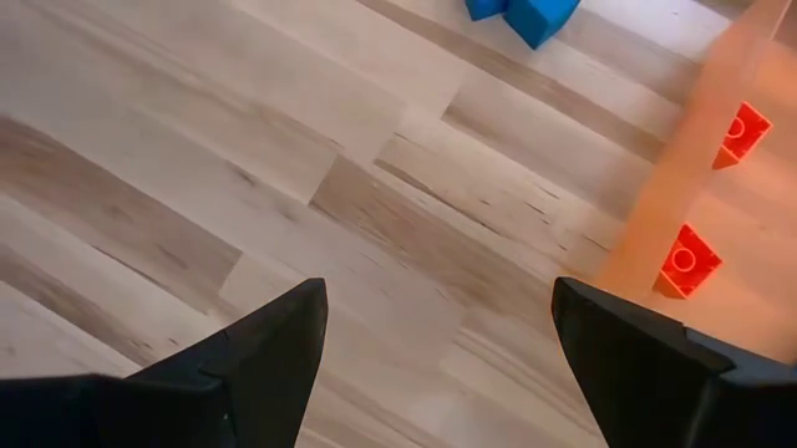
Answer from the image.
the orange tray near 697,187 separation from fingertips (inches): 6.2
